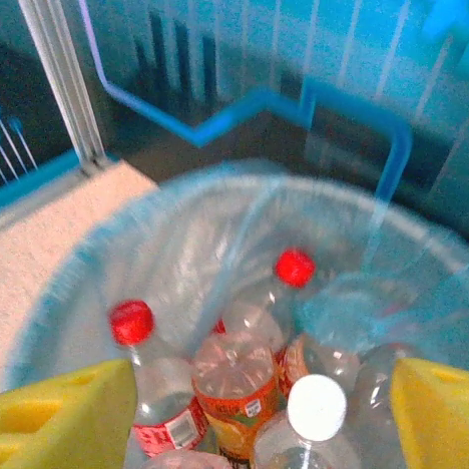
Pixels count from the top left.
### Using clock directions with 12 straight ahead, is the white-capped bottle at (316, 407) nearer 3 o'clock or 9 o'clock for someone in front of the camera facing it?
9 o'clock

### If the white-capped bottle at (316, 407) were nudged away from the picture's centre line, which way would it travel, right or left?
right

